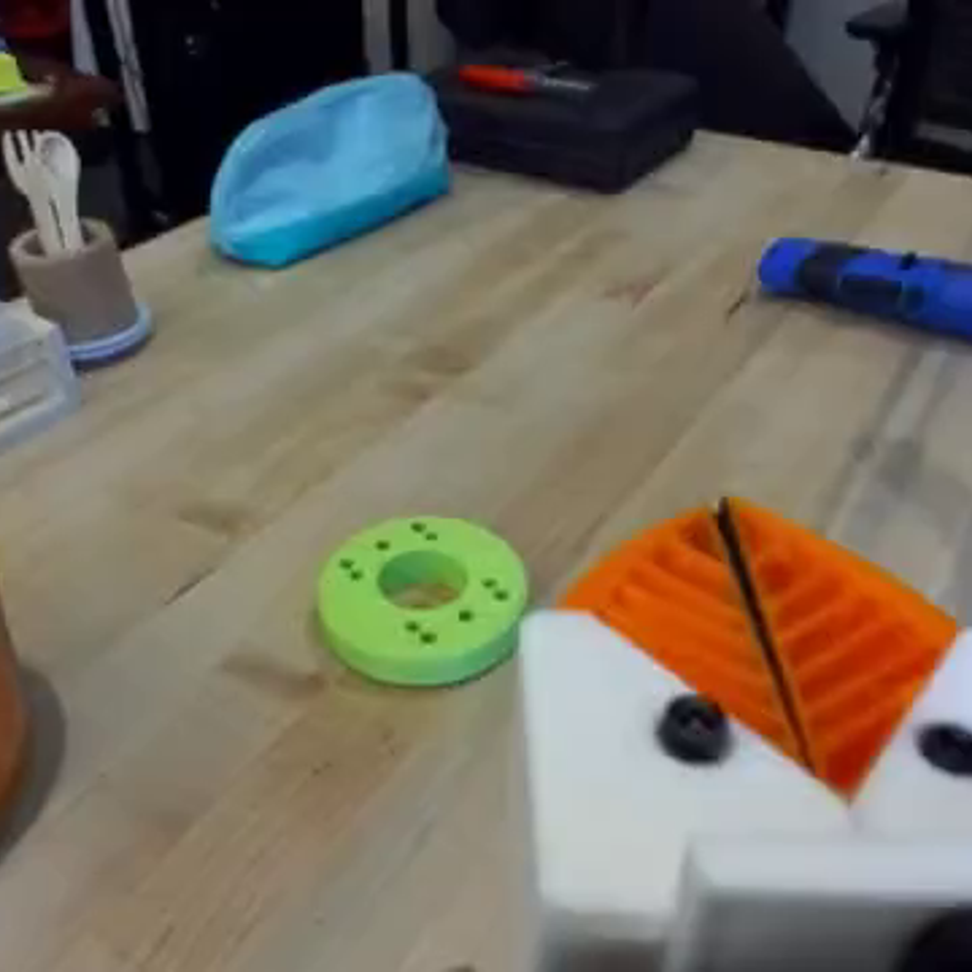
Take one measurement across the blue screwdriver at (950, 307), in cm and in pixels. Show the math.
Real size ≈ 4.0 cm
Endpoints: (945, 332), (960, 266)
Size in pixels = √((960 − 945)² + (332 − 266)²) = 68 px
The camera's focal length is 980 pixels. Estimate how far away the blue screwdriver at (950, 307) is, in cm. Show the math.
Distance from the camera = focal length × real size ÷ size in pixels = 980 × 4.0 ÷ 68 = 57.6 cm
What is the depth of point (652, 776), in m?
0.11
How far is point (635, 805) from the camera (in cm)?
10.5
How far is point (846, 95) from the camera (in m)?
2.03
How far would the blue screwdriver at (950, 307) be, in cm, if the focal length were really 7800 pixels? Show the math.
Distance from the camera = focal length × real size ÷ size in pixels = 7800 × 4.0 ÷ 68 = 458.8 cm
